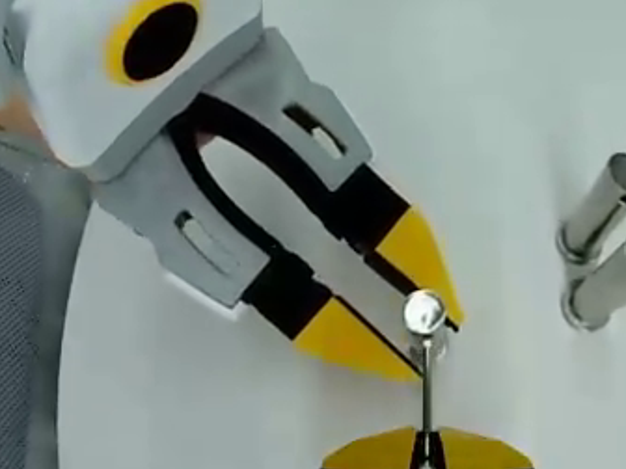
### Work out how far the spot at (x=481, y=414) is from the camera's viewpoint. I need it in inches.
5.8

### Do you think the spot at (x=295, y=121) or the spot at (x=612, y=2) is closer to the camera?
spot at (x=295, y=121)

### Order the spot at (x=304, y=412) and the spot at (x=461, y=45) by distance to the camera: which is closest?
spot at (x=304, y=412)

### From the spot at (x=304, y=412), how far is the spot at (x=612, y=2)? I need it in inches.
16.3

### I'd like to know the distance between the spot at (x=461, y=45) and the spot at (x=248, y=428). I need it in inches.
10.8

